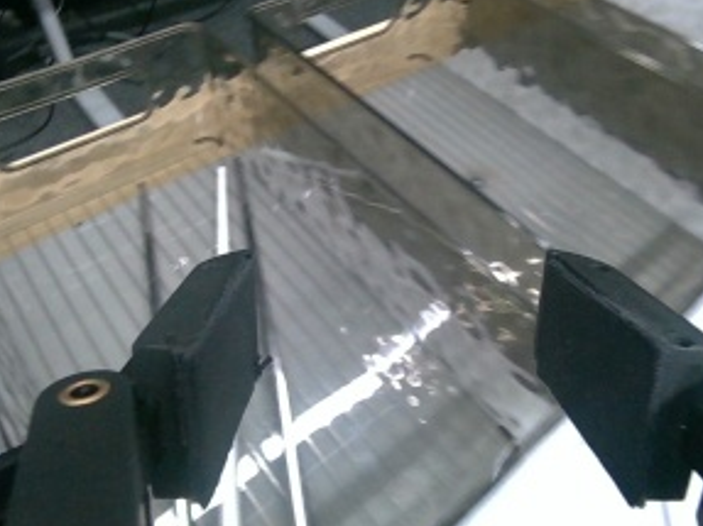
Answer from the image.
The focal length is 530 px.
- Report the depth value at the spot at pixel 99,42. Tell me briefly.
- From where the picture was taken, the spot at pixel 99,42 is about 1.517 metres away.
- how far apart the spot at pixel 99,42 and the spot at pixel 674,358
Tell me briefly.
- From the spot at pixel 99,42 to the spot at pixel 674,358 it is 1.766 metres.
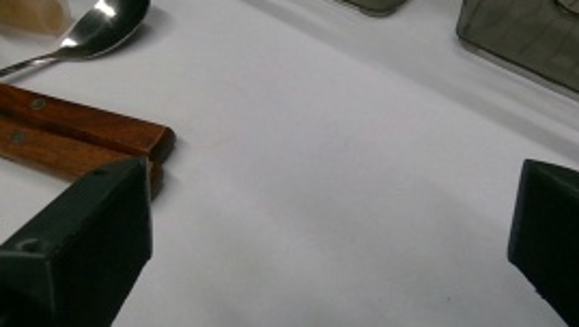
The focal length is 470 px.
- Report the depth value at the spot at pixel 188,140. Tell me briefly.
- From where the picture was taken, the spot at pixel 188,140 is about 0.182 metres away.
- how far apart the spot at pixel 95,183 and the spot at pixel 24,72
Tell me briefly.
- From the spot at pixel 95,183 to the spot at pixel 24,72 it is 0.173 metres.
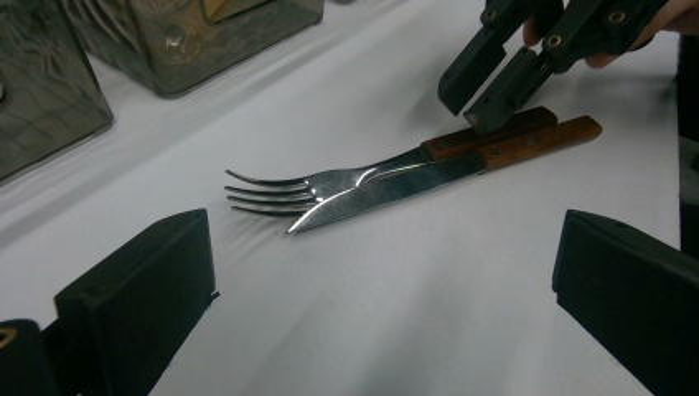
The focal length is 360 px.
- Report the depth value at the spot at pixel 299,297. Tell me briefly.
- From where the picture was taken, the spot at pixel 299,297 is about 0.139 metres away.
- how far apart the spot at pixel 14,185 and the spot at pixel 136,139
Tell me briefly.
- From the spot at pixel 14,185 to the spot at pixel 136,139 it is 0.051 metres.
